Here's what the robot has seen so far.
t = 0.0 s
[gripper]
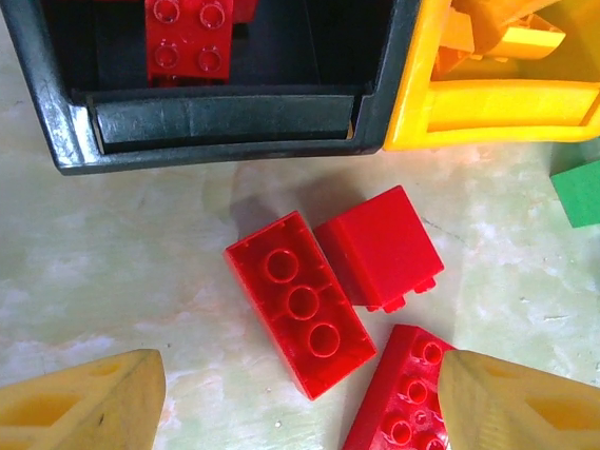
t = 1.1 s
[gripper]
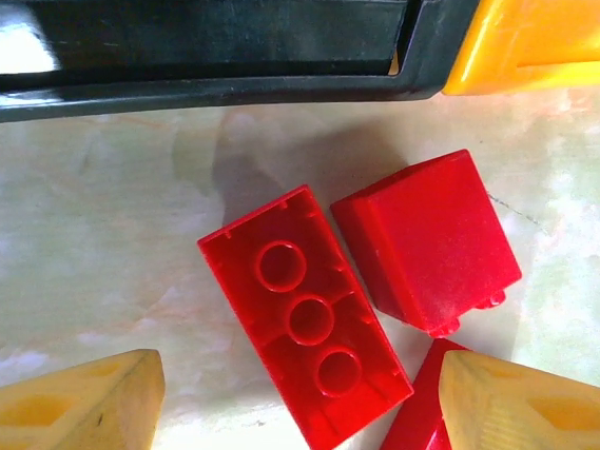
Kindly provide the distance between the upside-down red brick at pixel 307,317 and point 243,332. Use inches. 1.0 inches
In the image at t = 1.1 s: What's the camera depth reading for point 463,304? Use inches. 4.2 inches
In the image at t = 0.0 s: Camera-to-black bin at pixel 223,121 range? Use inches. 5.7 inches
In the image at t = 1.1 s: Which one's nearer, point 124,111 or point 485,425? point 485,425
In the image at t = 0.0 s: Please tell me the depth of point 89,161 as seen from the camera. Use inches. 5.3 inches
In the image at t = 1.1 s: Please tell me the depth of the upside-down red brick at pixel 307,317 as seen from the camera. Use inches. 4.4 inches
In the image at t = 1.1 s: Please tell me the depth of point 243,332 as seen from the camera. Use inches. 4.9 inches
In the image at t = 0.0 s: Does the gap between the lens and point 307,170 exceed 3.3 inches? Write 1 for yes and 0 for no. 1
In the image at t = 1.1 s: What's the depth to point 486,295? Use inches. 4.3 inches
